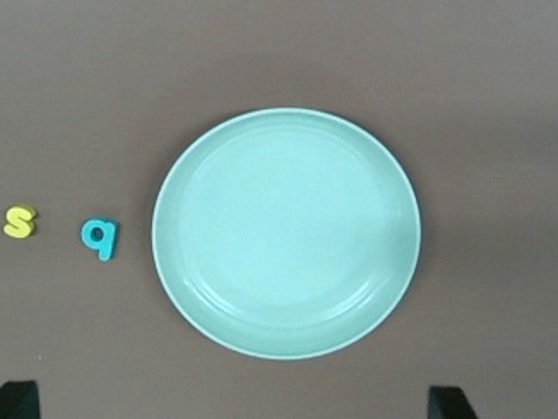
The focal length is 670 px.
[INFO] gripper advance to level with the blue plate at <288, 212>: 14 inches.
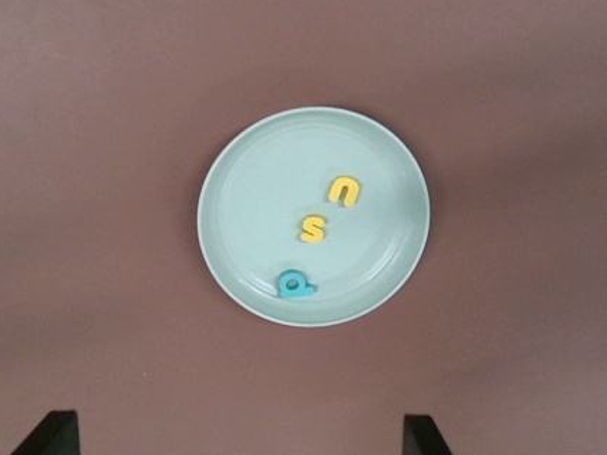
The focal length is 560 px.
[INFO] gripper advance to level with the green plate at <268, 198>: 13 inches.
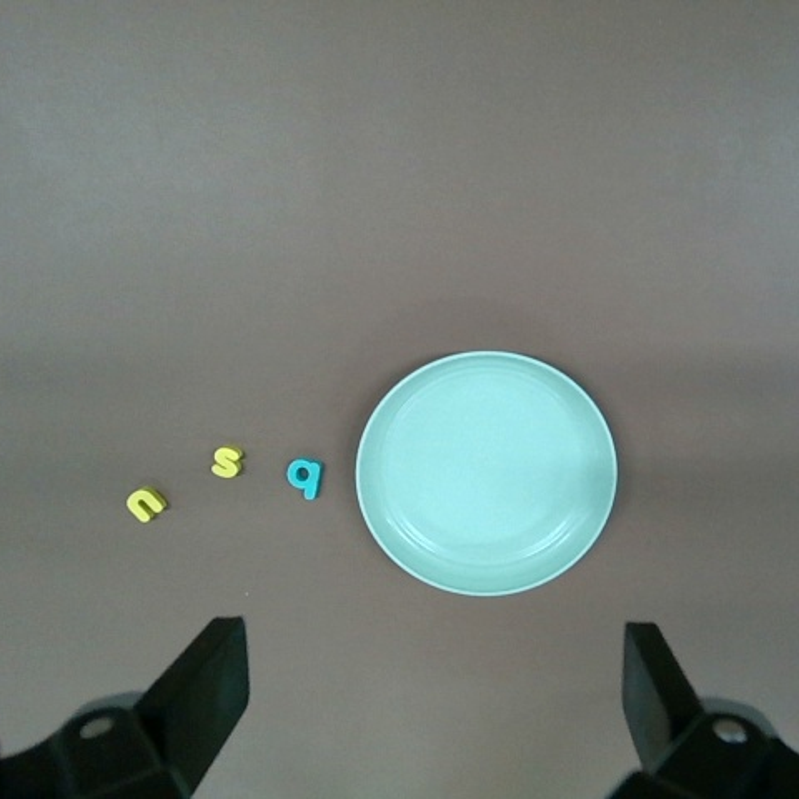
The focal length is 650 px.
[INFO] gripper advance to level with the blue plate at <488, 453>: 14 inches.
